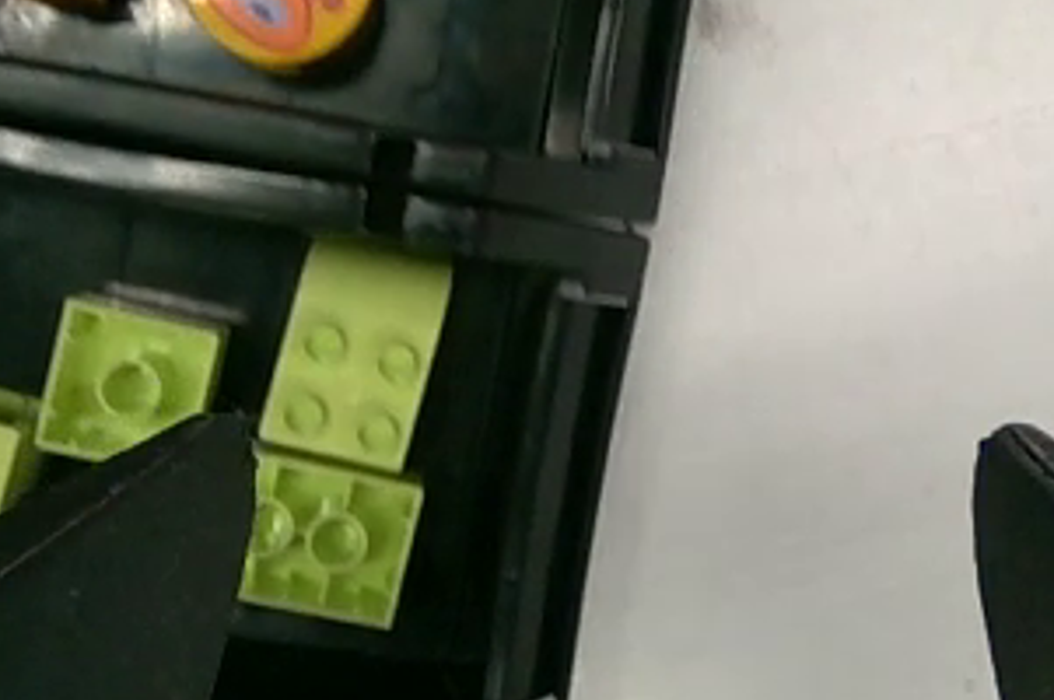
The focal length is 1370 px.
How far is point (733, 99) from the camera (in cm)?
32.5
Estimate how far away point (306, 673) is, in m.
0.302
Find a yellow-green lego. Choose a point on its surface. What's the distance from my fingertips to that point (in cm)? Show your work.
Where the fingertips would meet: at (600, 450), depth ≈ 14.9 cm
Yellow-green lego: at (131, 369), depth ≈ 28.5 cm
Forward = object depth − fingertip depth = 28.5 − 14.9 = 13.6 cm
Right of the fingertips ≈ -10.3 cm
Down from the fingertips ≈ -0.1 cm
Straight-line distance = √(forward² + right² + down²) = √(13.6² + (-10.3)² + (-0.1)²) = 17.1 cm
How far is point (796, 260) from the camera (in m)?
0.330
